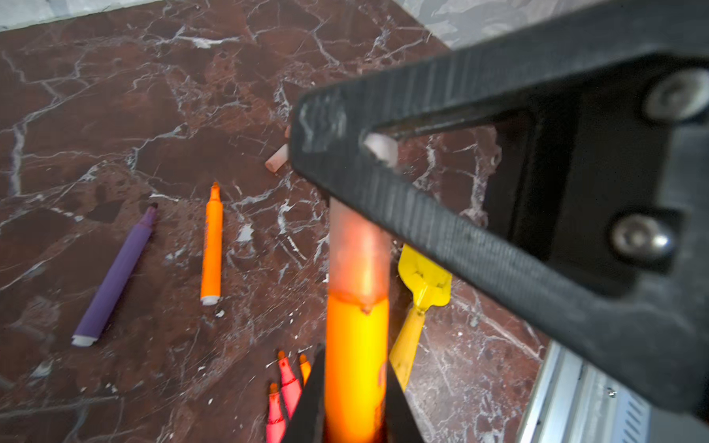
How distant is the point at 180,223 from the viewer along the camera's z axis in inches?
10.79

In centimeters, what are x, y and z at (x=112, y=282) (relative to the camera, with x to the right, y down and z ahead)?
(-20.6, 4.8, 22.7)

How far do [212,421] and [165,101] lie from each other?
333mm

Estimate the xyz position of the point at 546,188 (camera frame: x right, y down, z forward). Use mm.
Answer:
(48, -8, 67)

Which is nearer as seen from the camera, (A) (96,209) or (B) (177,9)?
(A) (96,209)

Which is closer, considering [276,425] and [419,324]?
[276,425]

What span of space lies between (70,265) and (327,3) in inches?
21.83

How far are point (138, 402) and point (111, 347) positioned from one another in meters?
0.048

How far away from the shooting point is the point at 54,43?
31.9 cm

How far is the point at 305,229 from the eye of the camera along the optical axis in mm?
308

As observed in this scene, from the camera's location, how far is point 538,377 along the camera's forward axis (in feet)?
1.013

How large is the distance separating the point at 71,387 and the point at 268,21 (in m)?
0.500

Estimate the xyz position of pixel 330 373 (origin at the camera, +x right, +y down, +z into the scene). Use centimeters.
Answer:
(-0.6, 3.5, 6.6)

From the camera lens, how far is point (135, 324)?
23.0 cm

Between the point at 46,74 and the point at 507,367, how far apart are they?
61.1cm

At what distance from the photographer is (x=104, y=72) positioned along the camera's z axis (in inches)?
12.66

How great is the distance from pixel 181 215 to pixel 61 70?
23.1 centimetres

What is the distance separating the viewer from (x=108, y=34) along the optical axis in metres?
0.346

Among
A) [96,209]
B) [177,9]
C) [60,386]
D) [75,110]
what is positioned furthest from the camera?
[177,9]

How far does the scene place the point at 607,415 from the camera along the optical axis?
30.8 centimetres

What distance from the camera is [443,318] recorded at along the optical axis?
0.308 metres

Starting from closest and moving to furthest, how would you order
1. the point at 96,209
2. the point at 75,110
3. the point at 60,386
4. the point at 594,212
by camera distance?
the point at 594,212, the point at 60,386, the point at 96,209, the point at 75,110

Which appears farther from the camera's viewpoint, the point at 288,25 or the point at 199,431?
the point at 288,25
